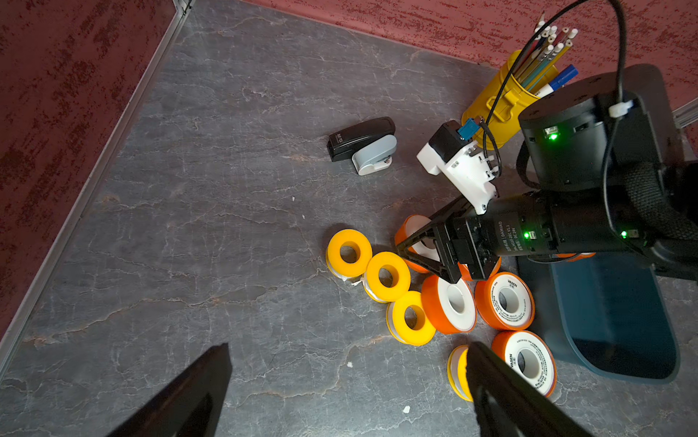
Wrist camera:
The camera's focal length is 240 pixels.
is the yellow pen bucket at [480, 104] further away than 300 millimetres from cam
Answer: Yes.
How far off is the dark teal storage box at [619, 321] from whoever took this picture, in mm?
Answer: Roughly 354 millimetres.
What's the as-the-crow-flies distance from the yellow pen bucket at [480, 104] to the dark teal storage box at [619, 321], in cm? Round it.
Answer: Roughly 36 centimetres.
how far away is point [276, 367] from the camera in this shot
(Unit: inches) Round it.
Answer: Roughly 11 inches.
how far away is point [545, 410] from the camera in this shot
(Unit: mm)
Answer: Roughly 62 millimetres.
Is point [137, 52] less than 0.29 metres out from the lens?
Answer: No.
